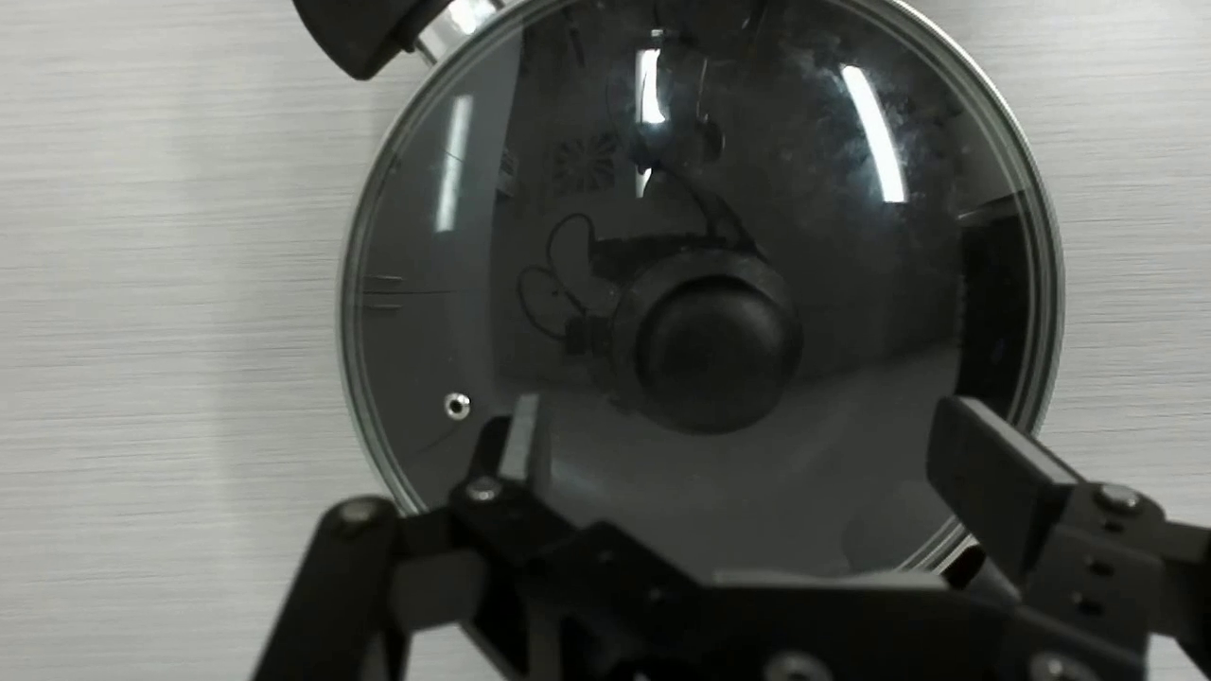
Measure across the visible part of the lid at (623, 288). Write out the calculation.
Physical size ≈ 24.6 cm
Edge pixels: (342, 288), (1059, 288)
Size in the image = 1059 − 342 = 717 px
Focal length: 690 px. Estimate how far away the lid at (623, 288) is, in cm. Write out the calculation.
Distance = focal length × physical size ÷ size in the image = 690 × 24.6 ÷ 717 = 23.7 cm
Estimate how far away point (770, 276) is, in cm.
21.0
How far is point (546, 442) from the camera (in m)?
0.14
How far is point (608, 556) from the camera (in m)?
0.09
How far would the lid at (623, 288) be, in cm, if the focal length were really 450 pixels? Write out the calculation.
Distance = focal length × physical size ÷ size in the image = 450 × 24.6 ÷ 717 = 15.4 cm
